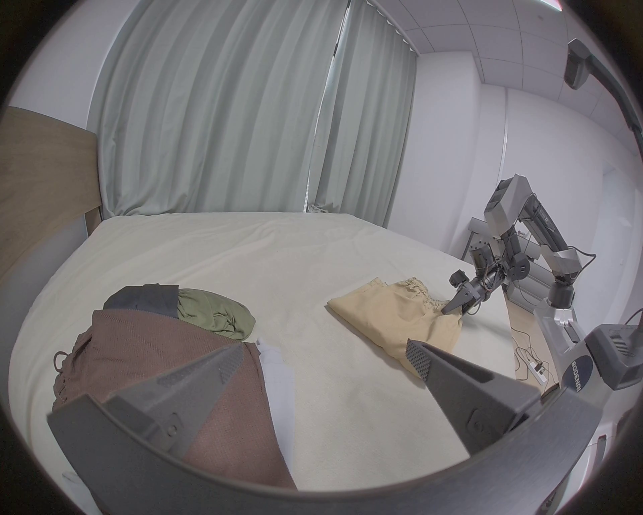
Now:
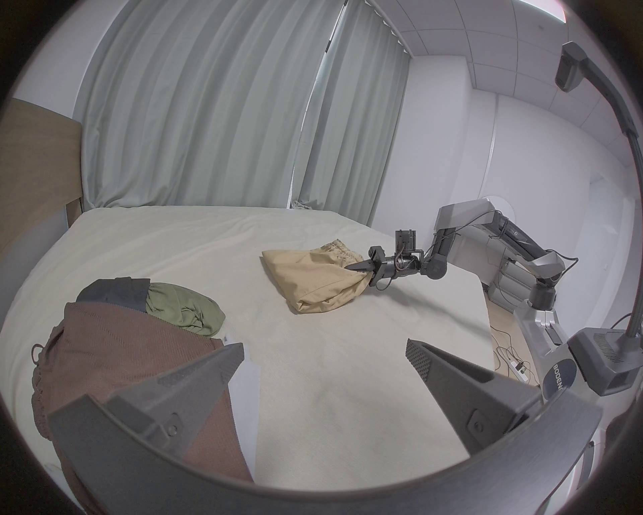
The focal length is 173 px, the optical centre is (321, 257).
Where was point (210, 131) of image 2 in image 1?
[226, 140]
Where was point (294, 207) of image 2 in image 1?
[311, 211]
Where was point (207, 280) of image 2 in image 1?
[234, 285]
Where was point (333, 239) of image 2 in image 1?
[352, 242]
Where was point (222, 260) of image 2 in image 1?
[247, 265]
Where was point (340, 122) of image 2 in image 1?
[353, 124]
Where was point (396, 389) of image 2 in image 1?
[423, 388]
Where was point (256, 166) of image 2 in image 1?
[272, 172]
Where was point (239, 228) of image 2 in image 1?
[260, 233]
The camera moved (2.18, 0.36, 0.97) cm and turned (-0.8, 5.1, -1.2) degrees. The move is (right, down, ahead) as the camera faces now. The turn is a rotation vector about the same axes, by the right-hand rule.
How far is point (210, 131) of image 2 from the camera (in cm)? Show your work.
Match in image 1: (226, 140)
Lens distortion: too large to triangulate
Depth ≈ 77.5 cm
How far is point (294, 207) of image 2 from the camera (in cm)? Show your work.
Match in image 1: (311, 211)
Lens distortion: small
Corrected for the turn = (311, 211) rotated by (0.8, -5.1, 1.2) degrees = (296, 208)
Shift in x = 296 - 294 = 2 px, too small to triangulate
Depth ≈ 148.2 cm
